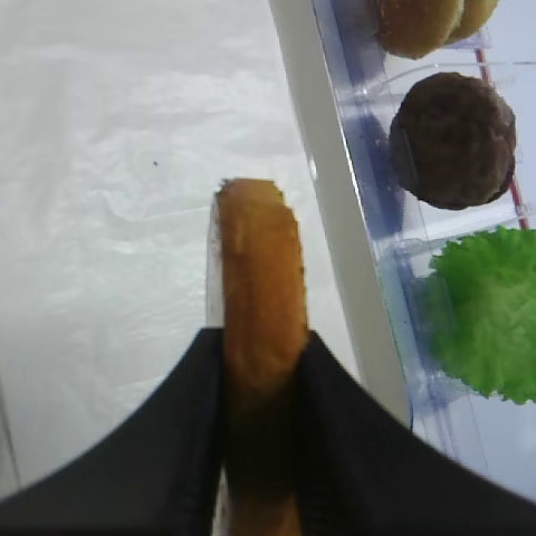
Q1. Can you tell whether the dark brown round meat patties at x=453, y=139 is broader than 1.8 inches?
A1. yes

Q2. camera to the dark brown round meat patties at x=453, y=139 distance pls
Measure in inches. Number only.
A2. 13.4

